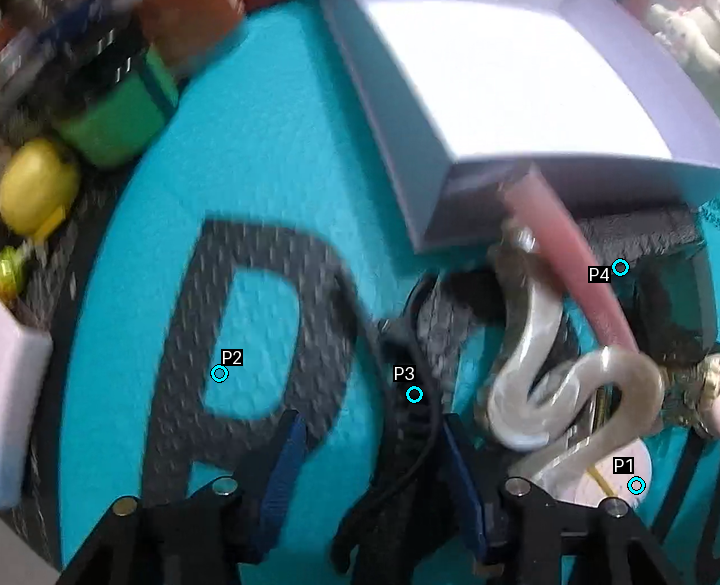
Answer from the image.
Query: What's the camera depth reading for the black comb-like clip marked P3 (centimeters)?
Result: 12.2 centimeters or so.
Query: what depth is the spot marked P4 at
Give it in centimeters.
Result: It's about 11.9 centimeters away.
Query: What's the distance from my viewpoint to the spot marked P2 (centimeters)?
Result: I'd estimate 12.5 centimeters.
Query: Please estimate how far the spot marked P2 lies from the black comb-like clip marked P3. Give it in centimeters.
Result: Roughly 7.6 centimeters in a straight line.
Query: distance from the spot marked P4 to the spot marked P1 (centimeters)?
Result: About 9.6 centimeters apart.
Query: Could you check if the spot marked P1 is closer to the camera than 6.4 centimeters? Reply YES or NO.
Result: NO
